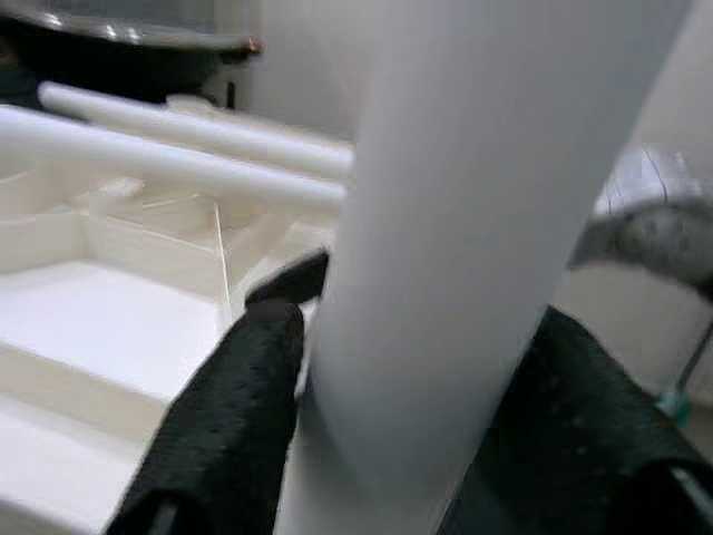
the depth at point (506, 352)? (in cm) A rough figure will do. around 6 cm
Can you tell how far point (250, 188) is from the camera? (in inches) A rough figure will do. around 13 in
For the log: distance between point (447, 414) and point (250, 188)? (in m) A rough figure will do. around 0.30 m
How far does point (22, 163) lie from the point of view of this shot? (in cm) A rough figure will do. around 32 cm
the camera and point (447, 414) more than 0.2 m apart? no
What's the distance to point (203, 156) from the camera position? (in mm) around 337 mm
